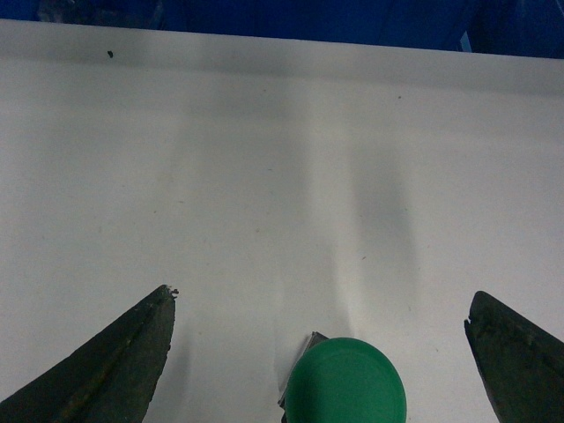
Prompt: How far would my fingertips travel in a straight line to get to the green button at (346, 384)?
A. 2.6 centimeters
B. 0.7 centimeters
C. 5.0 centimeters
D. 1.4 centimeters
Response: A. 2.6 centimeters

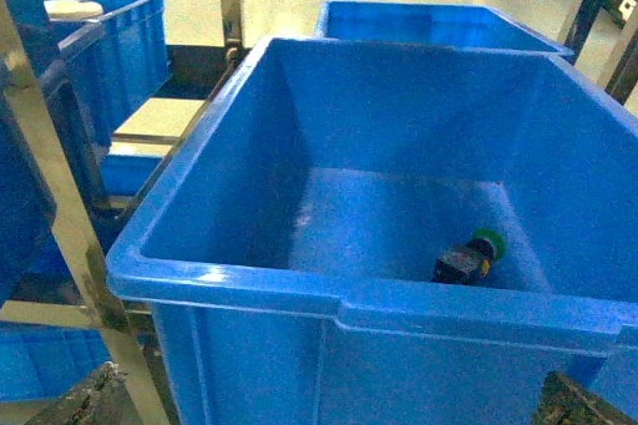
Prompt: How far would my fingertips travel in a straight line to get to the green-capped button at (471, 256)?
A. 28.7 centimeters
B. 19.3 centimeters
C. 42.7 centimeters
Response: C. 42.7 centimeters

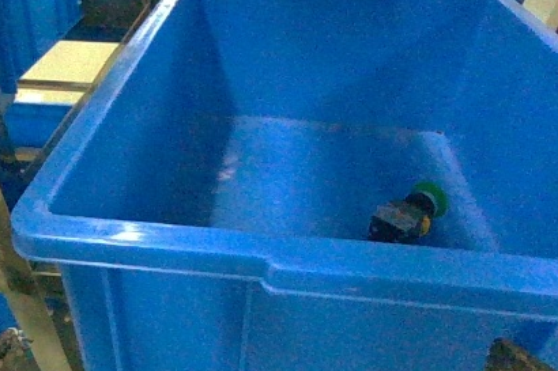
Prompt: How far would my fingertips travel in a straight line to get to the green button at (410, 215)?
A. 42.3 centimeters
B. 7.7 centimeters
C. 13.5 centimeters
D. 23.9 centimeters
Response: A. 42.3 centimeters

